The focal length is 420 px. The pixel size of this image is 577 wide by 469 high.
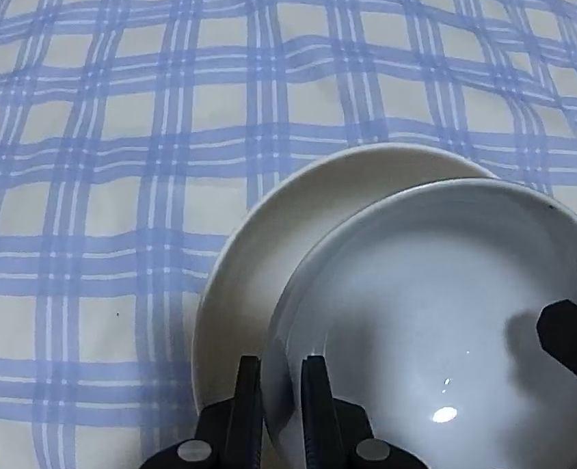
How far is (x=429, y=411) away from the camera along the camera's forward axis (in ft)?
0.449

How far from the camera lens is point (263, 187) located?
0.193 m

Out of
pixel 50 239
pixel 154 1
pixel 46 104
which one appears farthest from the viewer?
pixel 154 1

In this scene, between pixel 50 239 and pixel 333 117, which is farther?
pixel 333 117

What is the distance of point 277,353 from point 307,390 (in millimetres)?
15

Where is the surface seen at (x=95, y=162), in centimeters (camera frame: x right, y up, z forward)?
(-9.7, 3.7, 19.5)

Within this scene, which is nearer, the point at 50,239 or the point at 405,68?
the point at 50,239

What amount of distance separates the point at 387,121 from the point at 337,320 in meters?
0.116

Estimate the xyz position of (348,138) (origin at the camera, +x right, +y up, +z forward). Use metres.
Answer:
(0.029, 0.048, 0.204)

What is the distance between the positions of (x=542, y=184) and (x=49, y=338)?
0.859 ft

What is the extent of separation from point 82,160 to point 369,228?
0.496 ft

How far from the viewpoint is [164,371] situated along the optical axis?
161 millimetres

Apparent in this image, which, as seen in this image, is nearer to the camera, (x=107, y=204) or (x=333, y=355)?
(x=333, y=355)

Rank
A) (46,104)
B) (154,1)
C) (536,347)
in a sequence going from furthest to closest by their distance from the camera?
(154,1) > (46,104) > (536,347)

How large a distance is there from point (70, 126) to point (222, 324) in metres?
0.144

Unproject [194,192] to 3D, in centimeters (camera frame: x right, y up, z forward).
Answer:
(-4.3, 2.0, 19.1)

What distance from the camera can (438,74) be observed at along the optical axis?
218 mm

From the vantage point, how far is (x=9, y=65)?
0.211 m

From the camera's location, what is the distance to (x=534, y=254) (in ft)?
0.401

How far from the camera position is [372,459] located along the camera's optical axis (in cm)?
7.2

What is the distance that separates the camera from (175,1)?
24.0cm

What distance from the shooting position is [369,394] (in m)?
0.139
